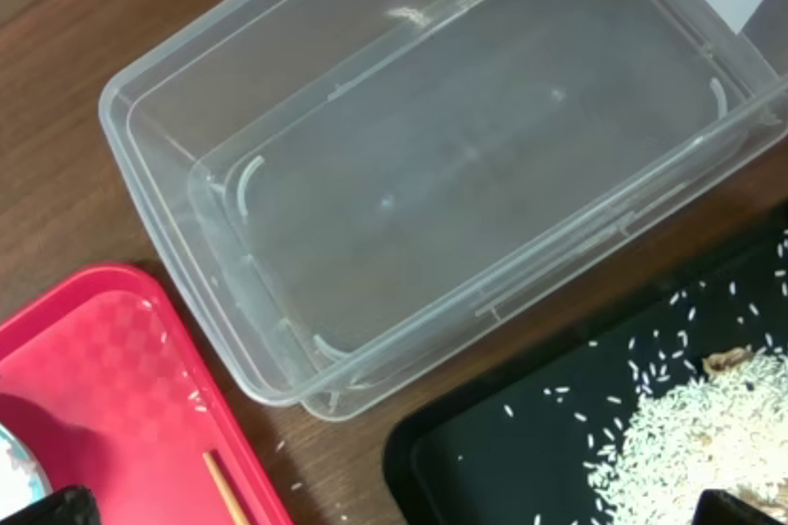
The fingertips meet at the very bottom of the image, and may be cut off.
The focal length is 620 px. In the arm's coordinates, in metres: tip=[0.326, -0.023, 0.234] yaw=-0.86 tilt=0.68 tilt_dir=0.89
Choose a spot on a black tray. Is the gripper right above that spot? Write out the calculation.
Black tray: at (482, 465)
Where the gripper would land: (459, 465)
Offset right in the picture ≈ 0.012 m
Offset up in the picture ≈ 0.000 m
Picture right, in the arm's axes = (cos(yaw), sin(yaw)) = (cos(-0.86), sin(-0.86)) = (0.652, -0.758)
Picture up, in the arm's axes = (-sin(yaw), cos(yaw)) = (0.758, 0.652)
Move = offset right × picture right + offset up × picture up = 0.012 × (0.652, -0.758) + 0.000 × (0.758, 0.652) = (0.008, -0.009) m
New position = tip + move = (0.326, -0.023) + (0.008, -0.009) = (0.334, -0.032) m
Distance to move = √(0.008² + (-0.009)²) = 0.012 m
Lined up (within 0.02 m)? 0.012 < 0.02, so yes
